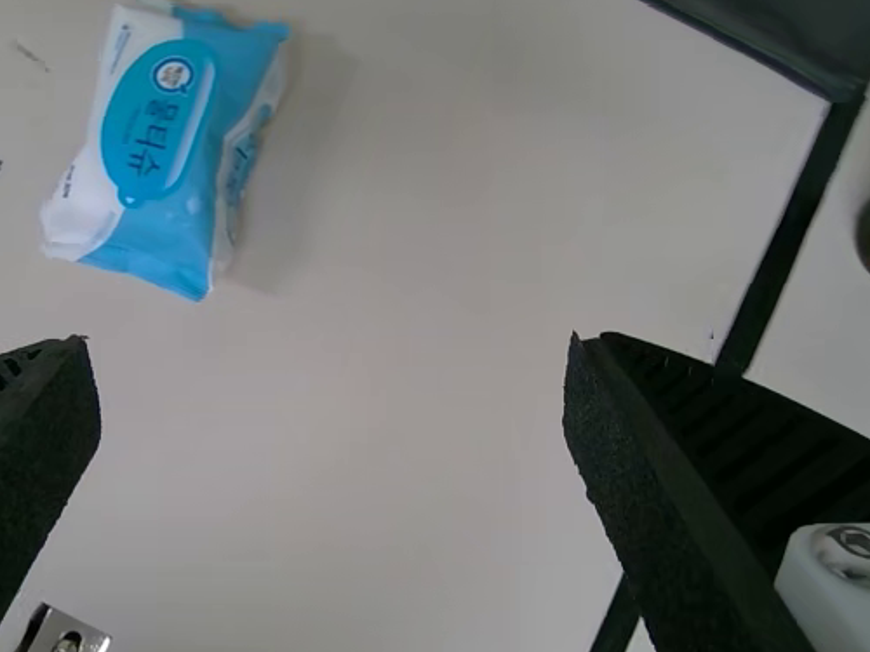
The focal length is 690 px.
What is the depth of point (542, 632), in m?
0.351
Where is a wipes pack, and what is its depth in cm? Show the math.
Location: (162, 146)
Edge pixels: (90, 116), (251, 167)
Size in pixels = √((251 - 90)² + (167 - 116)²) = 169 px
True size ≈ 7.9 cm
Depth = focal length × true size / size in pixels = 690 × 7.9 / 169 = 32.3 cm
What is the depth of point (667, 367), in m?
0.101
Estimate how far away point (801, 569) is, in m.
0.061
